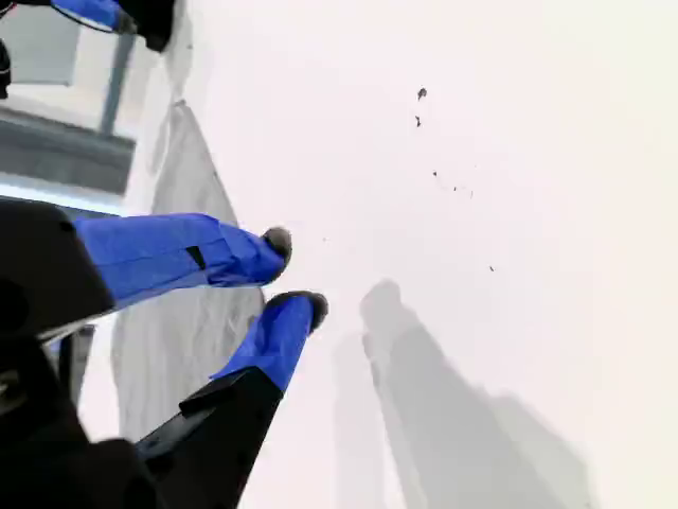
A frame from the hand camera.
**Range to the spot at (648, 223)?**
I'd say 0.093 metres.

**If I'm looking through this camera, how far away is the spot at (627, 336)?**
That's 0.094 metres.

**What's the range from the camera to the spot at (114, 347)?**
Depth: 0.525 metres.

**What's the camera depth reading for the spot at (229, 210)?**
Looks like 0.297 metres.

**Check whether the spot at (335, 132) lies at a greater depth than the spot at (553, 161). (yes/no)**
Yes

**How far is the spot at (485, 168) from me, looking through this camera?**
About 0.129 metres.

